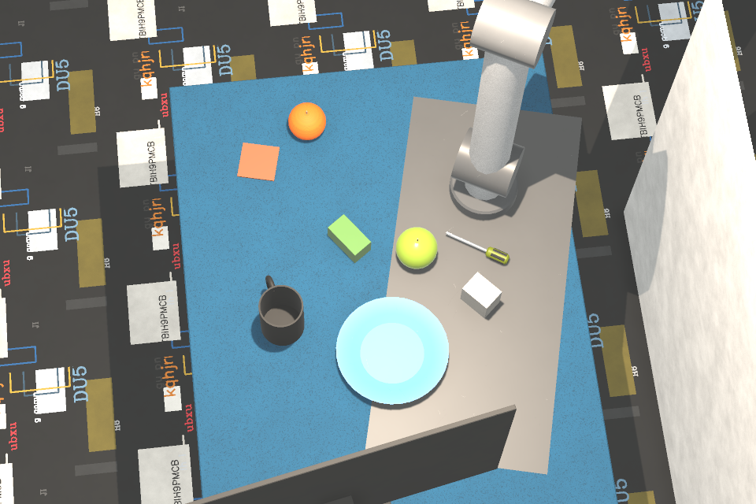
From the camera, how far is the plate at <392, 350>? In m, please. 3.15 m.
depth of the tile at <258, 161>
In m, please. 3.29 m.
i need the depth for the block at <480, 294>
In m, please. 3.14 m.
Estimate the distance from the camera to the surface at <129, 127>. In m, please. 4.29 m.
Compare the depth of the surface at <329, 57> and the mug at <281, 313>. Which is farther? The surface at <329, 57>.
